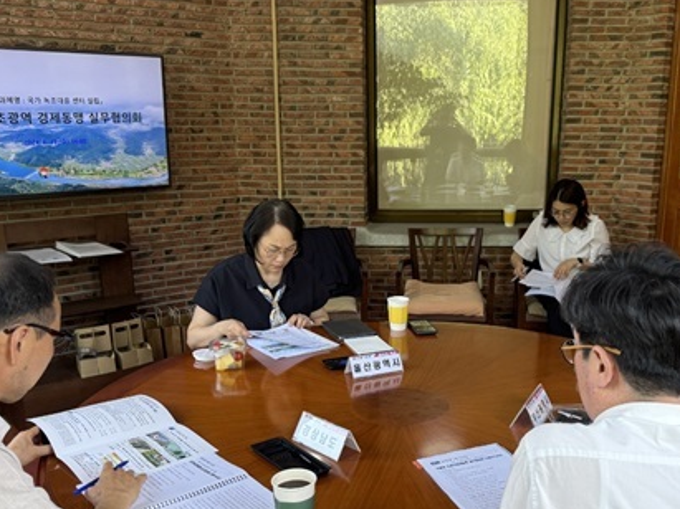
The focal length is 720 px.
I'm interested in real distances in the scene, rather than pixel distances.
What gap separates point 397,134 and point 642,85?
164cm

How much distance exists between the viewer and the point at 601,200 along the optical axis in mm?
4830

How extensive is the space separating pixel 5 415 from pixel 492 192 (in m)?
3.37

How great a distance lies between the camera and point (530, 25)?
490cm

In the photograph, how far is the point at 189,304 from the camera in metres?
4.92

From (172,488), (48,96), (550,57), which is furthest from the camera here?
(550,57)

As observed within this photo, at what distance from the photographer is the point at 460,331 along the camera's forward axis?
8.58 feet

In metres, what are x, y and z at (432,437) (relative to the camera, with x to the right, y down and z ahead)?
(0.22, 0.43, 1.67)

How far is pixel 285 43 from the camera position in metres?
4.90

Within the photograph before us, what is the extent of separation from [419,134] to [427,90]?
0.31 meters

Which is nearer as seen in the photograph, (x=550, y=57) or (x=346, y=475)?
(x=346, y=475)

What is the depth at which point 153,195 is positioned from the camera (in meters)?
4.75

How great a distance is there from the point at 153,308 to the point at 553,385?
134 inches

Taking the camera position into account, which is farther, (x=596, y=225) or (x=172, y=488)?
(x=596, y=225)

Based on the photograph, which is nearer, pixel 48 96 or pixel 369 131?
pixel 48 96

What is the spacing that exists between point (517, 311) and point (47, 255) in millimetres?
2821

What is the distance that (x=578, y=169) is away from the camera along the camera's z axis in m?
4.83

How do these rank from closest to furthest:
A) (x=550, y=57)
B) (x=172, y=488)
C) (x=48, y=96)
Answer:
(x=172, y=488)
(x=48, y=96)
(x=550, y=57)

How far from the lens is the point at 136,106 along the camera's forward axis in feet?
14.7

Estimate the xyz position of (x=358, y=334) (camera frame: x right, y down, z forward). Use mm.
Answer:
(66, 285, 2522)

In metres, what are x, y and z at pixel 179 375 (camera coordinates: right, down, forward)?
(-0.48, 0.37, 2.16)

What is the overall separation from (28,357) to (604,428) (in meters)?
0.99

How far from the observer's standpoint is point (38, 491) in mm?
1139
